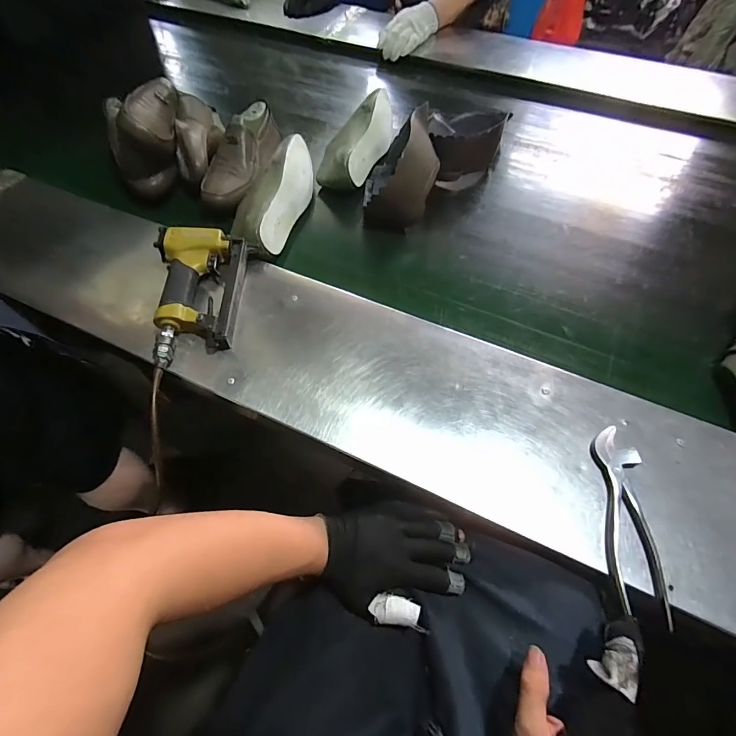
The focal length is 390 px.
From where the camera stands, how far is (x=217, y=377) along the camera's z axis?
1.667ft

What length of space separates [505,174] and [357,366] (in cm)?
57.1

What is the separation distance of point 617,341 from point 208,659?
935 mm

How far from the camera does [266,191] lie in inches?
25.09

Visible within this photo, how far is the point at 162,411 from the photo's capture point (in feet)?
3.186

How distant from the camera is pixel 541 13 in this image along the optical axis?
1.690 m

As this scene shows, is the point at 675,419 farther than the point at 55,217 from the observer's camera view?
No

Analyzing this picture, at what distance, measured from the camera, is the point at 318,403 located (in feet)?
1.609

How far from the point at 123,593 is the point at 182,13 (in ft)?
5.819

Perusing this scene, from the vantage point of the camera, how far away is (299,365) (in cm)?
52.1

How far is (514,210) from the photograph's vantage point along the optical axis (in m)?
0.735

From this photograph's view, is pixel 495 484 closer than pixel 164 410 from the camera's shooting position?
Yes

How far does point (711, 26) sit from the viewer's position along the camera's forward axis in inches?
48.58

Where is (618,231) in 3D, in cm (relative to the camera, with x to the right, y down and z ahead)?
(44.5, -24.2, 69.9)

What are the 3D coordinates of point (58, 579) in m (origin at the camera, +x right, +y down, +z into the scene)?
(-0.167, 0.114, 0.213)

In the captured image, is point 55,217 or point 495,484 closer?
point 495,484

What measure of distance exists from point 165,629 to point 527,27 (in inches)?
97.01

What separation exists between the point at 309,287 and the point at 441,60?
3.003ft

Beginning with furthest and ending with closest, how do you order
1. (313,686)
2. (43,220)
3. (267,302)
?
(43,220) → (267,302) → (313,686)

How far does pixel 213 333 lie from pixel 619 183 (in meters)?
0.791

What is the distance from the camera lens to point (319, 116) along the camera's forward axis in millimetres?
894

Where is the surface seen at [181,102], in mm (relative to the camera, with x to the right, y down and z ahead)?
(-389, -553, 823)

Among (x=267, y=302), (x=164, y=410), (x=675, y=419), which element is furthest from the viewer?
(x=164, y=410)
